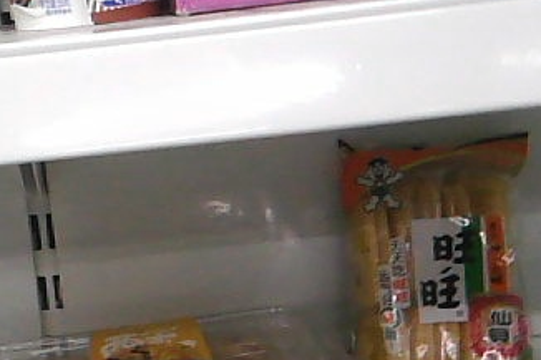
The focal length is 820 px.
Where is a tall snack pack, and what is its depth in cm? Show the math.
Position in the image: (443, 327)
Edges: (355, 292), (515, 282)
Size in the image = √((515 - 355)² + (292 - 282)²) = 160 px
Physical size ≈ 10.8 cm
Distance from the camera = focal length × physical size / size in the image = 820 × 10.8 / 160 = 55.4 cm
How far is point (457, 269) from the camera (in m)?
0.566
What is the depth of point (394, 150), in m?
0.587
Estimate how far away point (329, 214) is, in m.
0.626
